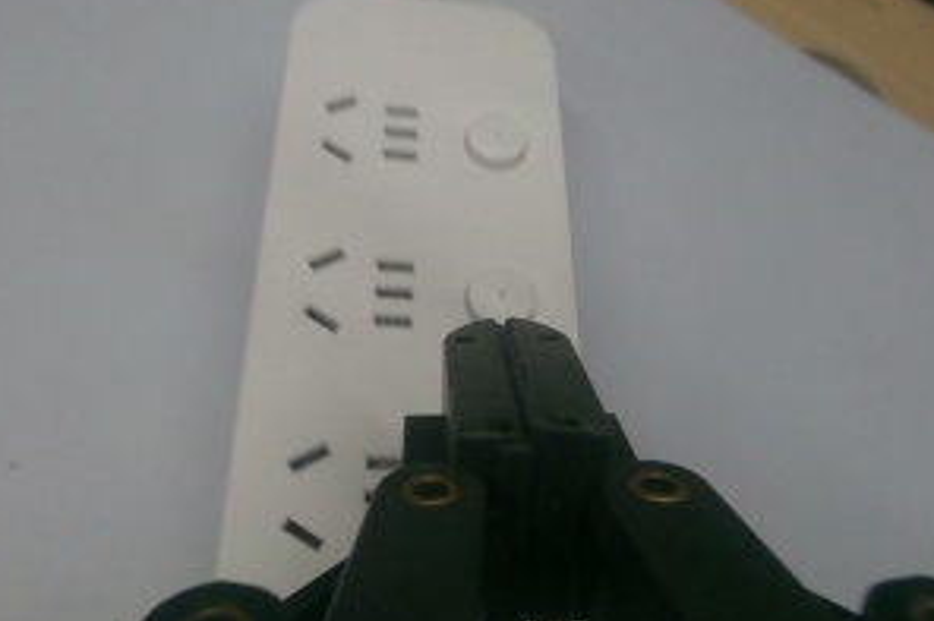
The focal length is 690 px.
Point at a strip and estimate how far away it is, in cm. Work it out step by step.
Pixel: (389, 206)
Edges: (257, 281), (576, 324)
Size in pixels = sqrt((576 - 257)^2 + (324 - 281)^2) = 322 px
Actual size ≈ 6.6 cm
Depth = focal length * actual size / size in pixels = 690 * 6.6 / 322 = 14.1 cm
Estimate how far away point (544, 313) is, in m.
0.14
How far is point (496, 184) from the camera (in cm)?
15.6
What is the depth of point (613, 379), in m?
0.17
